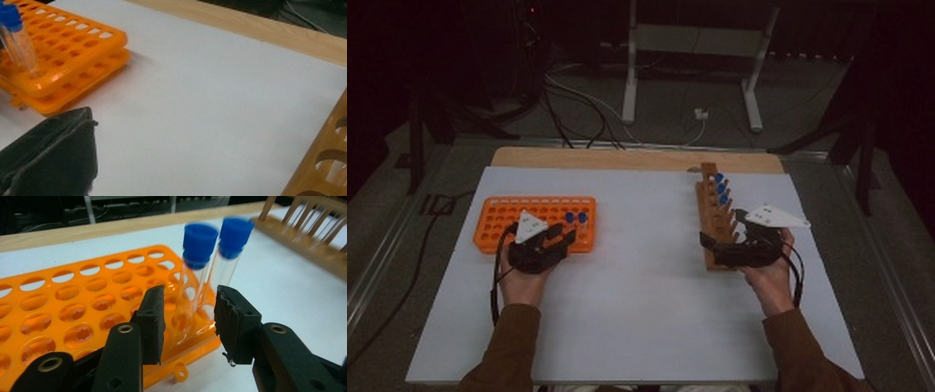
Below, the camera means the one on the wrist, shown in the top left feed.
please estimate depth for the spot at pixel (x=214, y=119)
I need it in m. Format: JSON
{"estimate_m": 0.301}

Where along the depth axis is the wooden rack at (x=336, y=192), counting from the camera (m)? Format: JSON
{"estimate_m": 0.132}

how far the wooden rack at (x=336, y=192) from the spot at pixel (x=77, y=191)
I need it in m. Format: JSON
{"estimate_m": 0.115}

